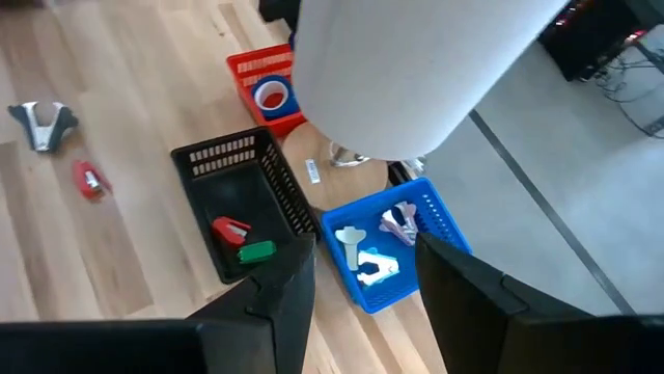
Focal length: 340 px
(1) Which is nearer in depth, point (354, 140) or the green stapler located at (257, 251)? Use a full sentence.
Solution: Looking at point (354, 140) and the green stapler located at (257, 251), the camera sits closer to point (354, 140).
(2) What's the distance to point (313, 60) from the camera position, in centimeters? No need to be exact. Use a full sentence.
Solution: The range from the camera to point (313, 60) is 23 centimeters.
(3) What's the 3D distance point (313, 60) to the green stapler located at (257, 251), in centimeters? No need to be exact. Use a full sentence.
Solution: As the crow flies, point (313, 60) to the green stapler located at (257, 251) is 21 centimeters.
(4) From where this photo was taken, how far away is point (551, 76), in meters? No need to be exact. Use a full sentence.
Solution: Relative to the camera, point (551, 76) sits at a depth of 2.24 meters.
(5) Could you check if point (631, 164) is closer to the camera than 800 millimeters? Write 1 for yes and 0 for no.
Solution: 0
